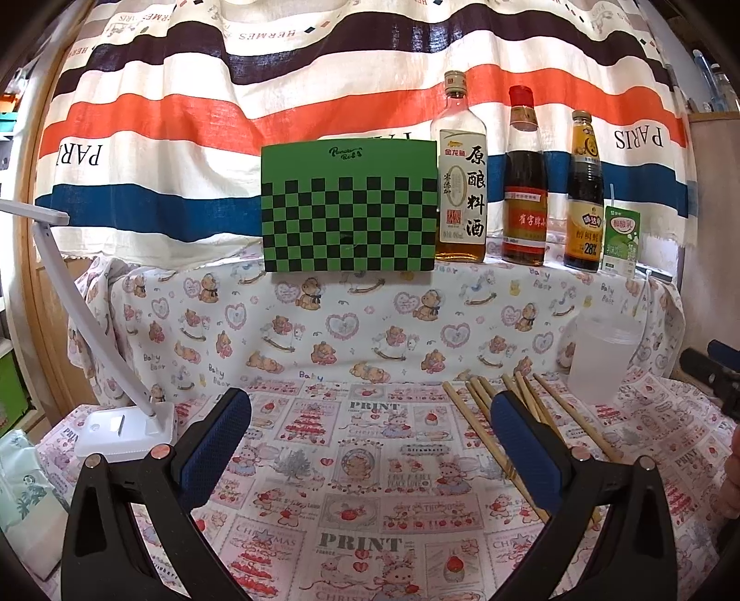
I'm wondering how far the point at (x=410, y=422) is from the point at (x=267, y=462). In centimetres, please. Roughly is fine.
Close to 14 cm.
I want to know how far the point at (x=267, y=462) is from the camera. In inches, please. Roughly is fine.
Roughly 8 in.
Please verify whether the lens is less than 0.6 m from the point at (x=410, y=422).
yes
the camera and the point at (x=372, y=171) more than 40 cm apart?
no
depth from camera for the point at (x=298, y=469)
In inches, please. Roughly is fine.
8 in, roughly.
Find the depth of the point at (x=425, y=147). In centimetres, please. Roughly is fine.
23 cm or so.
